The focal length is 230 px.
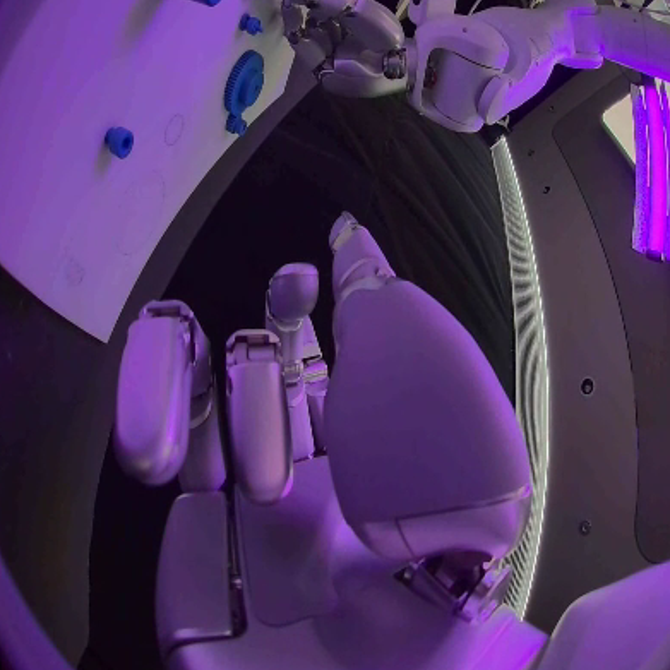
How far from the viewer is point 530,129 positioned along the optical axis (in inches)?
61.93

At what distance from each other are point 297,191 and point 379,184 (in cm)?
36.6

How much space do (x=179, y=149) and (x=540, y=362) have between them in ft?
5.774

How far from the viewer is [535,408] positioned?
3.423 ft

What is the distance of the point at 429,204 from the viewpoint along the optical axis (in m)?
0.957

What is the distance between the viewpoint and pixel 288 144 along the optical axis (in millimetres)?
597

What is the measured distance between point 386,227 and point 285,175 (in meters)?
0.381

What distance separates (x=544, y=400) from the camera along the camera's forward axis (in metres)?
1.027

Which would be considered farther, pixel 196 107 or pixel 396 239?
pixel 396 239

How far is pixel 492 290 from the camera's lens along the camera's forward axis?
3.882ft

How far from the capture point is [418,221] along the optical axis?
34.85 inches

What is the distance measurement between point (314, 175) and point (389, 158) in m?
0.435

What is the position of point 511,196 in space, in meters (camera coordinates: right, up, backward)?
(1.669, 1.048, -1.624)

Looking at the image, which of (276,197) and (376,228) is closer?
(276,197)

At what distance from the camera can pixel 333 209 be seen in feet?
2.147

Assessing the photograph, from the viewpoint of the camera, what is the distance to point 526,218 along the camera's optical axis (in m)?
1.472

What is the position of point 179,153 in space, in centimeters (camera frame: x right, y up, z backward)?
(-14.8, 13.1, -16.0)

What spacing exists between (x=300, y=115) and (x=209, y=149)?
0.607 meters

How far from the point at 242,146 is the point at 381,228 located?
54.6 centimetres

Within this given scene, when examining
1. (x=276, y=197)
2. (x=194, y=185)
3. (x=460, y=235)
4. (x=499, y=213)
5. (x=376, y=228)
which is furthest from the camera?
(x=499, y=213)

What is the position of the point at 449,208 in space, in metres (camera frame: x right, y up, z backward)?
(0.616, 0.547, -1.068)

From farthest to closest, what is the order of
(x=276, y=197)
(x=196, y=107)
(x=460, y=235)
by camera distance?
(x=460, y=235), (x=276, y=197), (x=196, y=107)

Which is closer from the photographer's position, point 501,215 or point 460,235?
point 460,235
